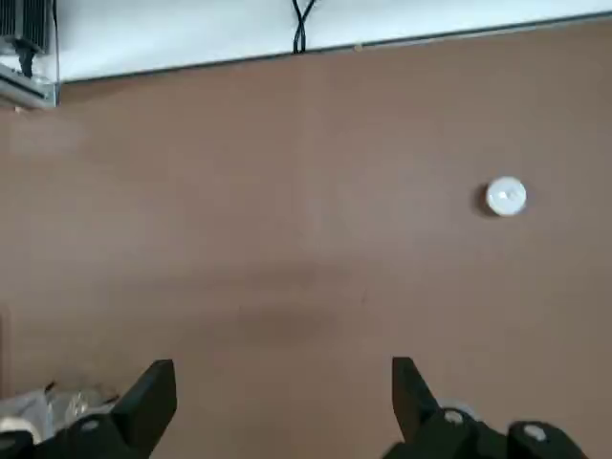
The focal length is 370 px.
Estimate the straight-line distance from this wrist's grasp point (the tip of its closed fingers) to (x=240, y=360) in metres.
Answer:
0.462

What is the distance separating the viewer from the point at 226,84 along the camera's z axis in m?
0.593

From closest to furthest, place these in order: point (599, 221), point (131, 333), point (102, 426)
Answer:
1. point (102, 426)
2. point (599, 221)
3. point (131, 333)

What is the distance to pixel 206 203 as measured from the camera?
0.593 metres

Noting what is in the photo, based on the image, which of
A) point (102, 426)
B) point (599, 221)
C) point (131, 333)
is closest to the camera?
point (102, 426)

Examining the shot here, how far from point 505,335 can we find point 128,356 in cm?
58.9

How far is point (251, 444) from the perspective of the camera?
577mm

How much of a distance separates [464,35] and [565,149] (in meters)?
0.225

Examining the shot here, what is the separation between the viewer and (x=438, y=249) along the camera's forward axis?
1.806 feet

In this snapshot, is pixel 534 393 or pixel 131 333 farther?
pixel 131 333

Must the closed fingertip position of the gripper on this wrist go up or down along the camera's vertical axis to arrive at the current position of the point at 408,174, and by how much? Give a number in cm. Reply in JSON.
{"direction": "up", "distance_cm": 14.0}

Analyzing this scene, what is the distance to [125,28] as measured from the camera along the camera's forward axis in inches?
24.43

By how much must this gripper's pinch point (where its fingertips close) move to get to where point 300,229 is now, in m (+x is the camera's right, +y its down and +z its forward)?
(-0.002, -0.058, 0.419)

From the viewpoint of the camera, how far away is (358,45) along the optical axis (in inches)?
22.56

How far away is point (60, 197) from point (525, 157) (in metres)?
0.743

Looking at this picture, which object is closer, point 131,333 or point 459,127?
point 459,127

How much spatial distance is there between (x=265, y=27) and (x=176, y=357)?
0.550 metres

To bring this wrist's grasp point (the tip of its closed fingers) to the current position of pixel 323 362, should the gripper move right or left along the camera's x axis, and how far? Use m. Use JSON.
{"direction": "right", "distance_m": 0.034}

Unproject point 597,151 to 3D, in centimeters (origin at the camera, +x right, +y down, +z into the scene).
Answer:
(41.6, -11.4, 52.7)

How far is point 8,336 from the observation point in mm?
629

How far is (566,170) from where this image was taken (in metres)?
0.531

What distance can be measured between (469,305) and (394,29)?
0.434 meters

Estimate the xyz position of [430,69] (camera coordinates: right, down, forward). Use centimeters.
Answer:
(18.7, -24.5, 55.7)

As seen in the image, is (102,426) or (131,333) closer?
(102,426)

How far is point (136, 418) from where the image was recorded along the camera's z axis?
0.353 ft

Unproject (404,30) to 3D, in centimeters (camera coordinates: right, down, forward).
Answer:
(14.9, -30.9, 56.5)

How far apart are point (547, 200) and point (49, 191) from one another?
79.3 cm
